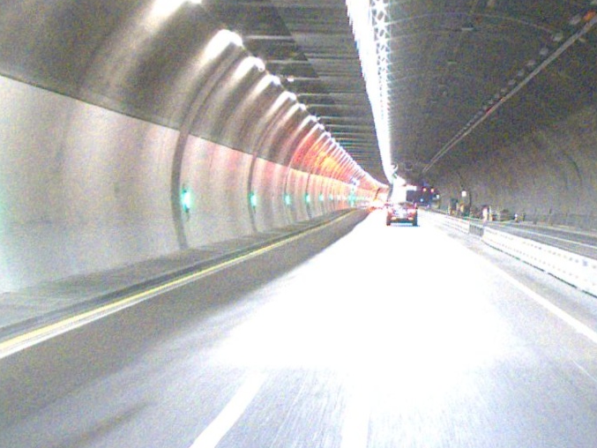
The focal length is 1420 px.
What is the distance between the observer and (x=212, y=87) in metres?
39.1

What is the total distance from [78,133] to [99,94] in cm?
105

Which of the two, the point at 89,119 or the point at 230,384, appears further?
the point at 89,119

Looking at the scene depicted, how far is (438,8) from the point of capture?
166 feet

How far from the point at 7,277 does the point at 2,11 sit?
12.5 ft

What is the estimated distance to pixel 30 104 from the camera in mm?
22679

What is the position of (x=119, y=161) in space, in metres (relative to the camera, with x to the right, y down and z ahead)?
(-3.73, -1.25, 30.40)

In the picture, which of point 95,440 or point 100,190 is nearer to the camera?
point 95,440

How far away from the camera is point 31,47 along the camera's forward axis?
21535mm

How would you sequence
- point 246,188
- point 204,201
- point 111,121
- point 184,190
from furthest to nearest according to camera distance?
point 246,188 → point 204,201 → point 184,190 → point 111,121

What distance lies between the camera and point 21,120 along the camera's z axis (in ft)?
73.3

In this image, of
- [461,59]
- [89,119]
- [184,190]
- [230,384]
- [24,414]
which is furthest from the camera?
[461,59]

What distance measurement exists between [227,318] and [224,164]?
101 ft

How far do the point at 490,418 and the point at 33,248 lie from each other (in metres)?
14.2

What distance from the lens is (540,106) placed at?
75998 millimetres

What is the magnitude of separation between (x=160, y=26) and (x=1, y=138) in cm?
764

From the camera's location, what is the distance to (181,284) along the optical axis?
25009mm

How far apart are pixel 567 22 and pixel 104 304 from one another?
1244 inches

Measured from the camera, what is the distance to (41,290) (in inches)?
848

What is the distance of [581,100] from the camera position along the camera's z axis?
6385 centimetres

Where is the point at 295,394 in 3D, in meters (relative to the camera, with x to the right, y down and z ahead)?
(-0.01, 1.28, 11.27)

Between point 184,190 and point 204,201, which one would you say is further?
point 204,201

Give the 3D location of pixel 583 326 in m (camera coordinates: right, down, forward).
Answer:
(3.47, 1.20, 17.16)
